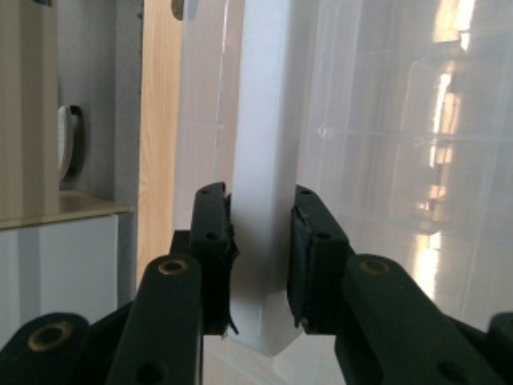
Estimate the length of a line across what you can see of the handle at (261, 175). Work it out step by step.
Physical size ≈ 1.7 cm
Edges: (233, 174), (296, 178)
Apparent size = sqrt((296 - 233)^2 + (178 - 174)^2) = 63 px
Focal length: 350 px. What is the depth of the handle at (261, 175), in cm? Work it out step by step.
Distance from the camera = focal length * physical size / apparent size = 350 * 1.7 / 63 = 9.4 cm
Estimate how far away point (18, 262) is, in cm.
126.1
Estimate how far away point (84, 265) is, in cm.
144.7
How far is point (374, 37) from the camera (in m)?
0.28
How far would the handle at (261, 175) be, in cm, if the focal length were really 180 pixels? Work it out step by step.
Distance from the camera = focal length * physical size / apparent size = 180 * 1.7 / 63 = 4.9 cm
